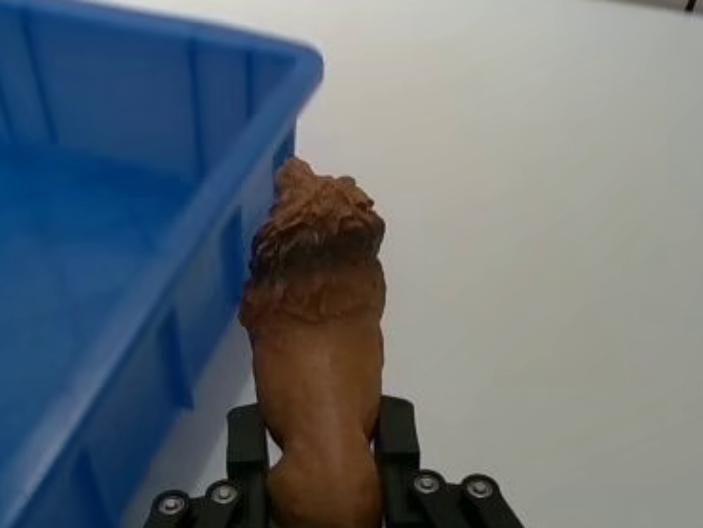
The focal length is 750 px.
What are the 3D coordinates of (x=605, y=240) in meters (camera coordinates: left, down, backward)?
(-0.106, -0.010, -0.322)

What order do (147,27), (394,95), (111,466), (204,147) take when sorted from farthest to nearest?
(394,95)
(204,147)
(147,27)
(111,466)

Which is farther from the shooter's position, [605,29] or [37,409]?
[605,29]

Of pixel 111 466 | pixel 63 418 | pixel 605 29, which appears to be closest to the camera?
pixel 63 418

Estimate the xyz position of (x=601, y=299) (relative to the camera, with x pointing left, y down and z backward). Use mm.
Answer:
(-96, 13, -297)

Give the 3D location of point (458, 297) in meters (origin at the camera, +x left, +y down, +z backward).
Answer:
(-0.041, 0.013, -0.292)

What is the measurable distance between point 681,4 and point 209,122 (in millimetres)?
339

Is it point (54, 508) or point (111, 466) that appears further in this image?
point (111, 466)

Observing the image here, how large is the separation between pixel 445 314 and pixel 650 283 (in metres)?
0.086

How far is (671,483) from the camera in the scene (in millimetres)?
241

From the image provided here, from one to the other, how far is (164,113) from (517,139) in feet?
0.565

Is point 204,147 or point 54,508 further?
point 204,147

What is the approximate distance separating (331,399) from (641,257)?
202mm

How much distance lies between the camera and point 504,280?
30.1 cm

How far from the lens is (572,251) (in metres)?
0.316

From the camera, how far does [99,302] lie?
10.62 inches

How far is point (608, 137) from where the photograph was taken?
1.234 feet

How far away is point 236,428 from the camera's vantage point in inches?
6.30

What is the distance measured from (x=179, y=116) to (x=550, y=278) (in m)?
0.163

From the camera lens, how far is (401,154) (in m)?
0.355

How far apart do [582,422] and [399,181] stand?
0.441ft

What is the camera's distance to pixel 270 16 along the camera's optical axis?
442 millimetres

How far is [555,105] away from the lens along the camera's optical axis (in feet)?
1.288
